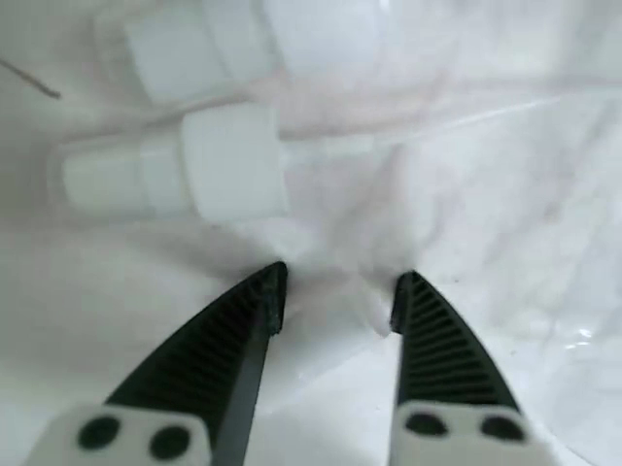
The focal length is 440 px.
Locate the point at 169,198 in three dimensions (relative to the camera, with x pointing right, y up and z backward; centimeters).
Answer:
(-4.0, 0.9, -11.9)

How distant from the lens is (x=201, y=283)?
0.14 m

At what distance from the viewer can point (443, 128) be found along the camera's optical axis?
11.9 cm

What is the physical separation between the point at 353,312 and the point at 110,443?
0.09 m

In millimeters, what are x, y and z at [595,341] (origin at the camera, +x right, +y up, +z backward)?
(101, -39, -160)

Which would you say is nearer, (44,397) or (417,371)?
(417,371)

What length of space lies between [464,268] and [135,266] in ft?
0.33

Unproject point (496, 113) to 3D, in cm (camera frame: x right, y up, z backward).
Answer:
(4.7, 3.2, -11.7)

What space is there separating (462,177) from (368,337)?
6.2cm

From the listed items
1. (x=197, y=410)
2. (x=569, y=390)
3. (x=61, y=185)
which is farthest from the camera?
(x=569, y=390)

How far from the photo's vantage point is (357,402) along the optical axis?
0.545ft

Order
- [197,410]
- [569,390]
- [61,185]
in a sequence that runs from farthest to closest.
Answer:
[569,390] → [61,185] → [197,410]

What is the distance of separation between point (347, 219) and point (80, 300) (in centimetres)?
8.5

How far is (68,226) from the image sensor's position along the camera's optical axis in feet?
0.40

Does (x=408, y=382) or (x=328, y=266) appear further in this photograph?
(x=328, y=266)

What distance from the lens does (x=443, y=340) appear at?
10.3cm

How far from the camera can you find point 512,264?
0.14 meters

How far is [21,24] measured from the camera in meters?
0.10

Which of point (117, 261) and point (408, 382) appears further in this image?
point (117, 261)

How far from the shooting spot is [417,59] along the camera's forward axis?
0.11 meters

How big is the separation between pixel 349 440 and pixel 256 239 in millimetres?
101

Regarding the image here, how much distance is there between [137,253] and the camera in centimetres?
12.8
